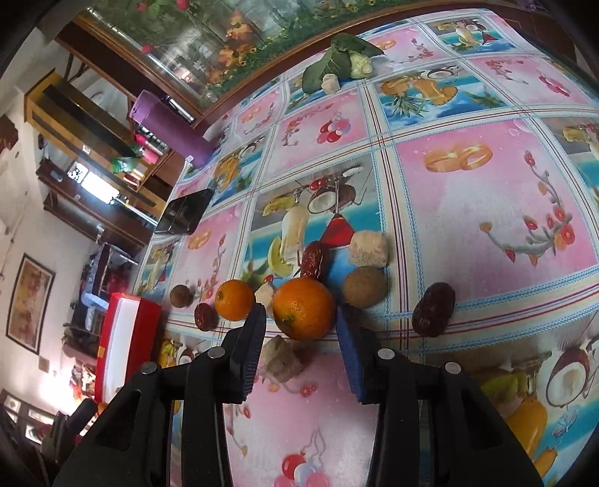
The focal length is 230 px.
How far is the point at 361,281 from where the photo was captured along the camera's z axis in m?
0.114

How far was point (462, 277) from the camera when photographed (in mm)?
96

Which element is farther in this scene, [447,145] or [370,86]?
[370,86]

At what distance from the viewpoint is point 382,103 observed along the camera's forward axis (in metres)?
0.195

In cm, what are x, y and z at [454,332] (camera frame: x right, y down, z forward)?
(7.6, 4.0, 8.7)

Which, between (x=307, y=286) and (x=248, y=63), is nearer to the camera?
(x=307, y=286)

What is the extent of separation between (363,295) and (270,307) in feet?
0.236

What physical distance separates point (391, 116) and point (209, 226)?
0.797ft

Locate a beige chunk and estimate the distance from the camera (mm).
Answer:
[281, 358], 115 mm

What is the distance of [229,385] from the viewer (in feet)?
0.217

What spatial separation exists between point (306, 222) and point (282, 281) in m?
0.049

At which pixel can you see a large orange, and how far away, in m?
(303, 313), 0.113 m

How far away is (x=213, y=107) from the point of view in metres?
1.129

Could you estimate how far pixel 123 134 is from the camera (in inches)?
58.36

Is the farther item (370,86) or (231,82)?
(231,82)

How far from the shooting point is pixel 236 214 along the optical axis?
0.247 m

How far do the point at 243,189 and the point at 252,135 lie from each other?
0.145 meters

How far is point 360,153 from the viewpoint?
0.585ft

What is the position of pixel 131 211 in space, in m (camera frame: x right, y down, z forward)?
(-2.786, -0.648, 3.082)

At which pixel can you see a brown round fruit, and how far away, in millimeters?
(365, 287), 113 millimeters
